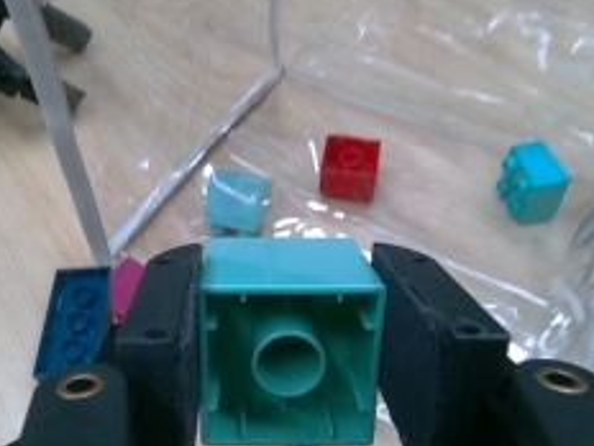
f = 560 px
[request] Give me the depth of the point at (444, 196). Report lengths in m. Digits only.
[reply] 0.338
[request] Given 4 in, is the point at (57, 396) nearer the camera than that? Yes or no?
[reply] yes
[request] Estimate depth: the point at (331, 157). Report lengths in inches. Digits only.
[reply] 13.4
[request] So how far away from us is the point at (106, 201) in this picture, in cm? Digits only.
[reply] 34.1
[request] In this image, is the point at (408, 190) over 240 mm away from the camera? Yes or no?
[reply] yes
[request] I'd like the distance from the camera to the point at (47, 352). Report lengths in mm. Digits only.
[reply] 266
